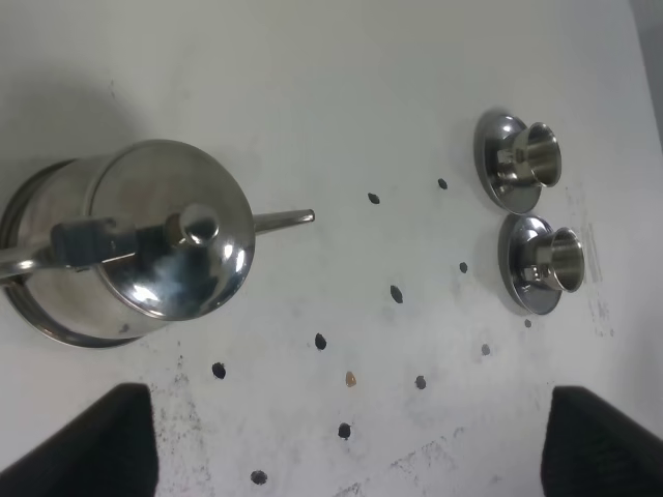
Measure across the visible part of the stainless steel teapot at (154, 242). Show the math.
True size ≈ 6.9 cm
Edge pixels: (122, 150), (182, 319)
Size in the image = sqrt((182 - 122)^2 + (319 - 150)^2) = 179 px
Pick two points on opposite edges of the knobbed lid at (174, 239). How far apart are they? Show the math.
True size ≈ 7.1 cm
Edge pixels: (157, 141), (188, 318)
Size in the image = sqrt((188 - 157)^2 + (318 - 141)^2) = 180 px
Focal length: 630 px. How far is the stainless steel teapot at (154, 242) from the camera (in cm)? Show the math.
Depth = focal length * true size / size in the image = 630 * 6.9 / 179 = 24.3 cm
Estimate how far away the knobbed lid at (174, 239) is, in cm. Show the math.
Depth = focal length * true size / size in the image = 630 * 7.1 / 180 = 24.9 cm
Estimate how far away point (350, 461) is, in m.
0.418
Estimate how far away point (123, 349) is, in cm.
31.8
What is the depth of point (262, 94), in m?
0.401
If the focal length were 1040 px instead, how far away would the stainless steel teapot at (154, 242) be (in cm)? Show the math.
Depth = focal length * true size / size in the image = 1040 * 6.9 / 179 = 40.1 cm
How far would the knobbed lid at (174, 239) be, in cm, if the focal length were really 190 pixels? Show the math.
Depth = focal length * true size / size in the image = 190 * 7.1 / 180 = 7.5 cm
